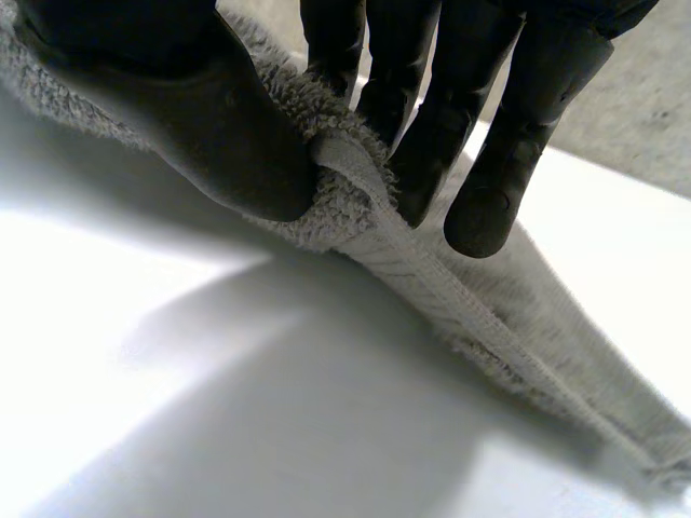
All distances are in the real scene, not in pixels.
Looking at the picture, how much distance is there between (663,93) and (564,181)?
18.1 cm

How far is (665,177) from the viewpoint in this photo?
1.676 feet

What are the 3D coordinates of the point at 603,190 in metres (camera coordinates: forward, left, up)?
(0.457, -0.283, 0.070)

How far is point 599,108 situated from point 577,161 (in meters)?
0.077

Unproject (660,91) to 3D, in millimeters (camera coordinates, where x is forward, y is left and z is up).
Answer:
(490, -371, 191)

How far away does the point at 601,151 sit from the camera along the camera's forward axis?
1.770 feet

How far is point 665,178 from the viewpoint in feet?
1.677

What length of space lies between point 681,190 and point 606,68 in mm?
173

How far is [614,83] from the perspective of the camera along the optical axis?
0.511 meters

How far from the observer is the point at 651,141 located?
50.9cm

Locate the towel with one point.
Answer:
[367,206]

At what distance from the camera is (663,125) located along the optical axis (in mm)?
498

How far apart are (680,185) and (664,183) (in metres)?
0.016

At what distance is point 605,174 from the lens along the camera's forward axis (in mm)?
504

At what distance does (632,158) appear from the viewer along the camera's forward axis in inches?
20.60
